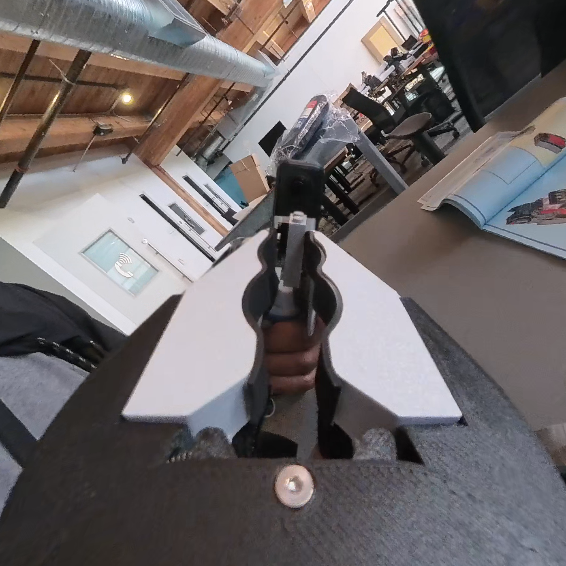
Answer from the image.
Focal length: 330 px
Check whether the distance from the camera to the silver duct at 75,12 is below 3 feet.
No

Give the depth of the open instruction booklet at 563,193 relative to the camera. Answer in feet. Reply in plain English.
I'd estimate 0.8 feet.

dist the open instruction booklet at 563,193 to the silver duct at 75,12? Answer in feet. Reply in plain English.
Roughly 8.9 feet.

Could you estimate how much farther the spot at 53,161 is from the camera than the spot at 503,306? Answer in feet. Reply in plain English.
14.5 feet behind.

